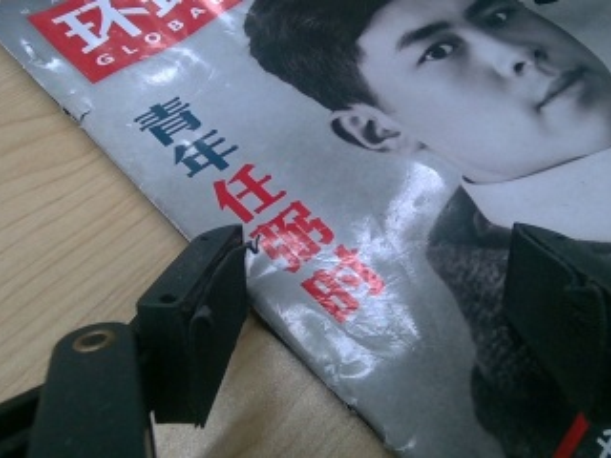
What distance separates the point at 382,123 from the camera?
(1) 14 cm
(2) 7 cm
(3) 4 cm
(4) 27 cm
(1) 14 cm
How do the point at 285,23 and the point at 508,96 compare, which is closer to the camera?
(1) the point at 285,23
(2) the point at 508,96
(2) the point at 508,96
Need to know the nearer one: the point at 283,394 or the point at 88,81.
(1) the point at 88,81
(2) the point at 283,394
(2) the point at 283,394
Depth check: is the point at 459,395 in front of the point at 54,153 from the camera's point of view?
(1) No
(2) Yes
(2) Yes
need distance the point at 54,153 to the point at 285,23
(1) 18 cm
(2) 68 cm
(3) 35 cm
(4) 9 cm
(4) 9 cm
